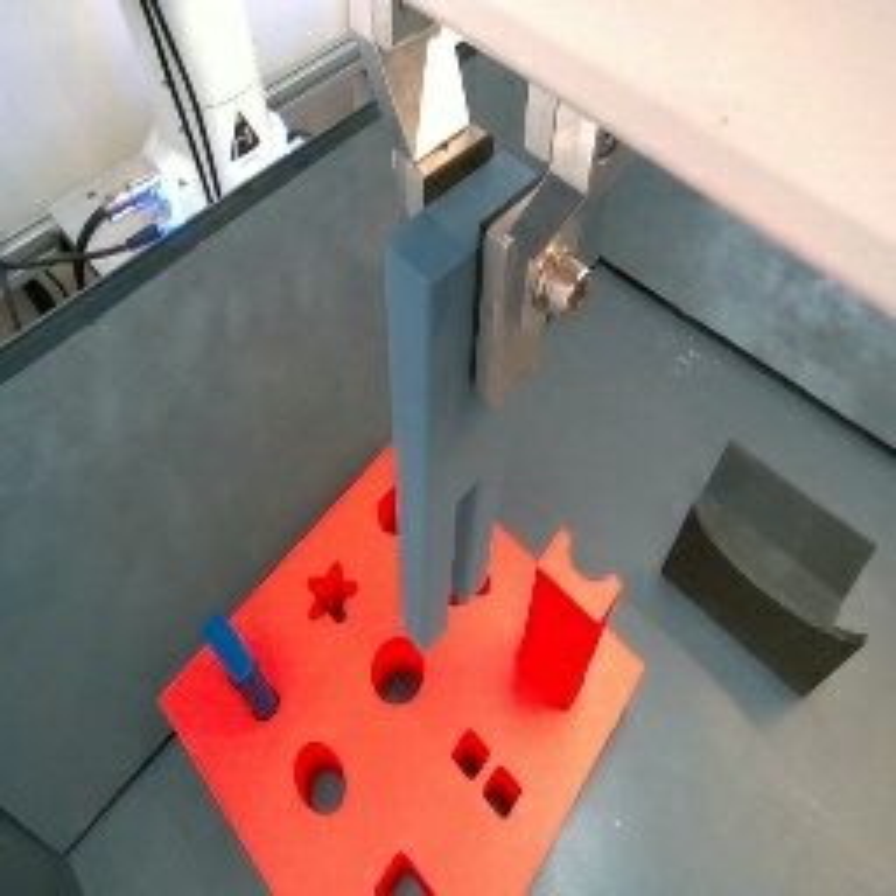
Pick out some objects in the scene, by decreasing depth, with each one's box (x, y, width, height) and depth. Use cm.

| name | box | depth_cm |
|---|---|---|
| red board with holes | [161, 452, 479, 444] | 33.8 |
| red notched block | [518, 532, 102, 178] | 28.9 |

